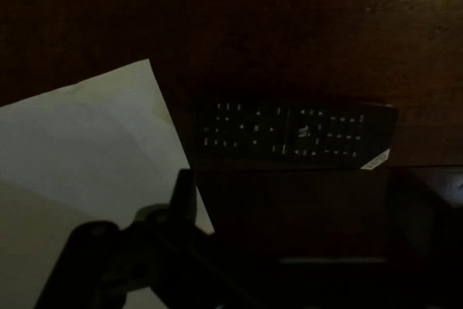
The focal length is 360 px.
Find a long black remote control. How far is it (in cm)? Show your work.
Pixel: (335, 135)
Opposite edges: (197, 129), (392, 138)
Size in pixels = sqrt((392 - 197)^2 + (138 - 129)^2) = 195 px
Real size: about 15.6 cm
Distance from the camera = focal length * real size / size in pixels = 360 * 15.6 / 195 = 28.8 cm
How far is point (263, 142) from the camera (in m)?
0.29
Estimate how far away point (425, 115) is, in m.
0.30
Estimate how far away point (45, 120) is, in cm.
32.7
